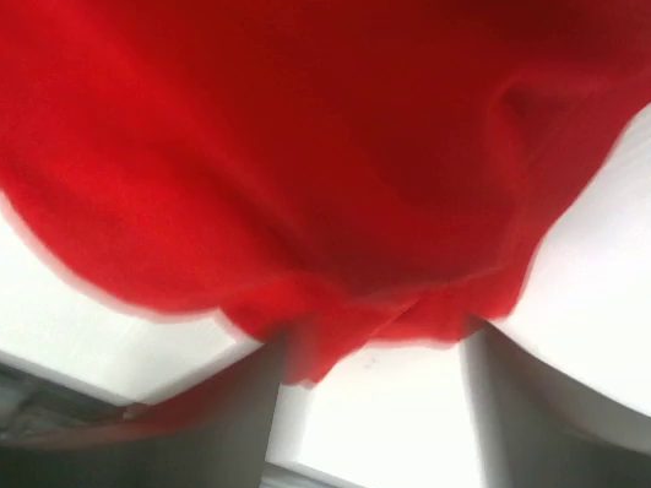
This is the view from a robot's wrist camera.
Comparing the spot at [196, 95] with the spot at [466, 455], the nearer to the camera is the spot at [196, 95].
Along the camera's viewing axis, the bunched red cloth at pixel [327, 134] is 131 millimeters out.
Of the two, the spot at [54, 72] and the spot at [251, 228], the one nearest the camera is the spot at [54, 72].
